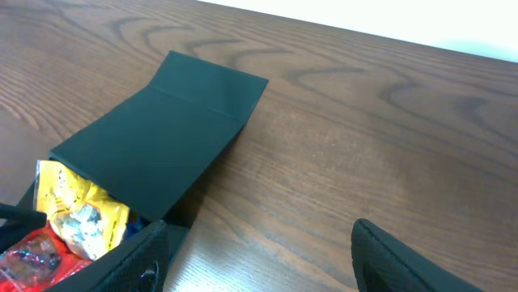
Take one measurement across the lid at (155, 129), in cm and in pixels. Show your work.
Physical size ≈ 25.2 cm
Opposite edges: (103, 188), (214, 64)
Size in the image = √((214 - 103)² + (188 - 64)²) = 166 px
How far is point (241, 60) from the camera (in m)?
0.431
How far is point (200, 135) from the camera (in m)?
0.370
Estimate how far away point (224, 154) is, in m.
0.380
